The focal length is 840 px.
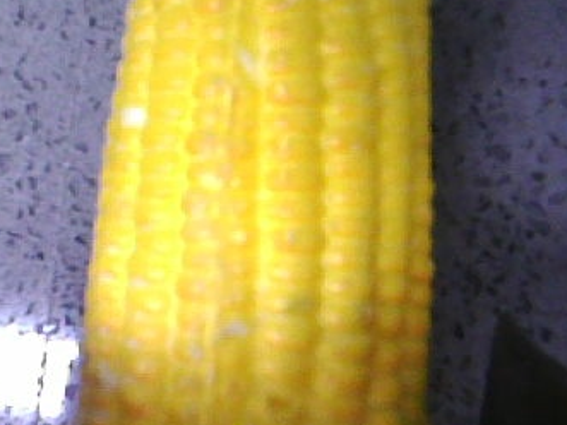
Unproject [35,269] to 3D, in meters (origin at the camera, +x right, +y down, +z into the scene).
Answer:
(-0.048, 0.011, 0.159)

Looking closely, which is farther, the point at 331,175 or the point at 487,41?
the point at 487,41

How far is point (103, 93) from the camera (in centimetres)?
15.9

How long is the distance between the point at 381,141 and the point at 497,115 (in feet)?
0.156

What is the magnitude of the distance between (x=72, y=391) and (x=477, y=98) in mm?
92

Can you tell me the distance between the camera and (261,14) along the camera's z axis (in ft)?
0.374

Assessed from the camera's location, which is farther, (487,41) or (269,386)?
(487,41)

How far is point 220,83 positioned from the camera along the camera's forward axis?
0.112 meters

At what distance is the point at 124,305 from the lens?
0.371 ft

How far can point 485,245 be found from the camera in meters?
0.155

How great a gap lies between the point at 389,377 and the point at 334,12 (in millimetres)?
50

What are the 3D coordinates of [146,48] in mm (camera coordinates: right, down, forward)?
(-20, -24, 120)

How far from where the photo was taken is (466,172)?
0.155m

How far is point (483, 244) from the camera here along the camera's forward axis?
0.155 m

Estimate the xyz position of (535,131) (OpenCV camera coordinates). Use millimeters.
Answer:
(45, -15, 155)

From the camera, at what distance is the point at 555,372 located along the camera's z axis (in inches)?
4.15

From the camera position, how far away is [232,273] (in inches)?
4.26

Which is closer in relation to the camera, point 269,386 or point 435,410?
point 269,386

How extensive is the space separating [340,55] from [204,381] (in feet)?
0.155
